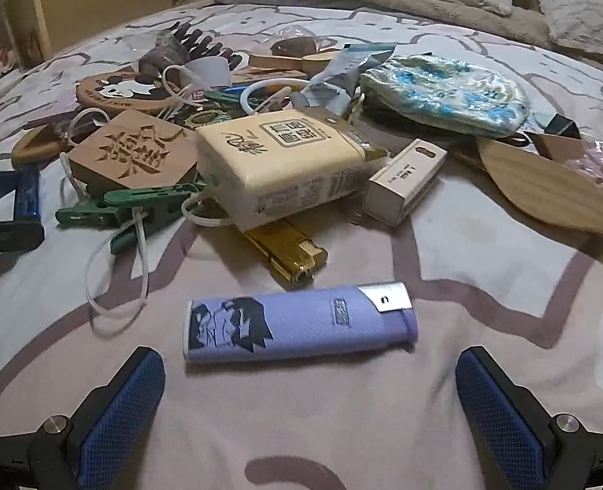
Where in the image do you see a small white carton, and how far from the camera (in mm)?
[404, 183], 149 mm

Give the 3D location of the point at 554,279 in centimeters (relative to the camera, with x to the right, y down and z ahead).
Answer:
(11.1, 1.5, 12.2)

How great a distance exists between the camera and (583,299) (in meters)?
0.11

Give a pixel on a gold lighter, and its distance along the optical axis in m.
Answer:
(290,253), 0.136 m

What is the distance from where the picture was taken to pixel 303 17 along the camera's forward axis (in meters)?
0.63

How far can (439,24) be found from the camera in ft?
1.97

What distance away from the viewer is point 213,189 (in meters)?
0.15

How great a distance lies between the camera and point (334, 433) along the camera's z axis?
90 millimetres

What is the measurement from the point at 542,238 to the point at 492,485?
0.12 m

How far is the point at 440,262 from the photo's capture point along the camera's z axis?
5.34 inches

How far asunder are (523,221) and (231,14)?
81.8 cm

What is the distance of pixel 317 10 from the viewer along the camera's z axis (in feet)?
2.23

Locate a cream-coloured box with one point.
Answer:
[279,163]

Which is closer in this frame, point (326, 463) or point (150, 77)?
point (326, 463)

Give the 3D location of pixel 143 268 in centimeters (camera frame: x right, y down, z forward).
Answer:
(-7.0, 1.0, 14.0)

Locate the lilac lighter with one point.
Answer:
(301, 325)

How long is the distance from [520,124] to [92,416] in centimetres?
22.9

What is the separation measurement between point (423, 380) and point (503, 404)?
1.23 inches

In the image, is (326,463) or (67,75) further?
(67,75)

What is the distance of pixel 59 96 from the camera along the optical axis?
360mm
